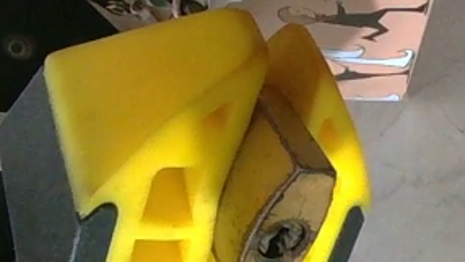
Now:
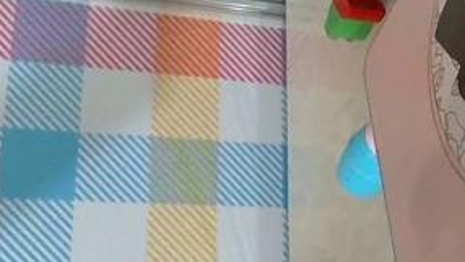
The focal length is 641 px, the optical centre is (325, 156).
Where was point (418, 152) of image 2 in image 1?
out of view
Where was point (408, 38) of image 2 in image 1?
out of view
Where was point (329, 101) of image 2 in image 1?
out of view
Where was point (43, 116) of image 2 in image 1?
out of view
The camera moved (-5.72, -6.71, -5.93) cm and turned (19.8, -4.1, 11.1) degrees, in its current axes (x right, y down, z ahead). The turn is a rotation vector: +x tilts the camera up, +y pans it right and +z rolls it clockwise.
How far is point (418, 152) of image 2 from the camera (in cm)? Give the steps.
Same point in image 1: out of view, so can't triangulate
Depth by eye ≈ 27.3 cm
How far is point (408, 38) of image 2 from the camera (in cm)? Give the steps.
Same point in image 1: out of view, so can't triangulate
Depth by eye ≈ 28.7 cm
